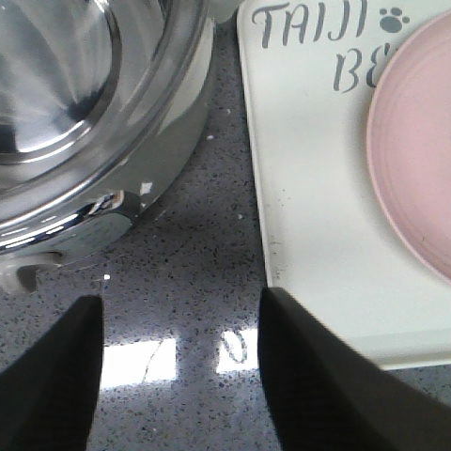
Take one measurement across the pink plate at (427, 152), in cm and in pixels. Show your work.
Real size ≈ 16.5 cm
Edges: (427, 23), (427, 264)
Size in the image = 264 - 23 = 241 px
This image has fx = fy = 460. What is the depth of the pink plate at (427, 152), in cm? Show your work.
Distance from the camera = focal length · real size / size in the image = 460 · 16.5 / 241 = 31.5 cm
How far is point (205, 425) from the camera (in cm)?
29.7
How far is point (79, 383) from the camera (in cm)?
9.4
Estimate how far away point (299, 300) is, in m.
0.294
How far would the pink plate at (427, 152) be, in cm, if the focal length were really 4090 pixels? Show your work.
Distance from the camera = focal length · real size / size in the image = 4090 · 16.5 / 241 = 280.0 cm
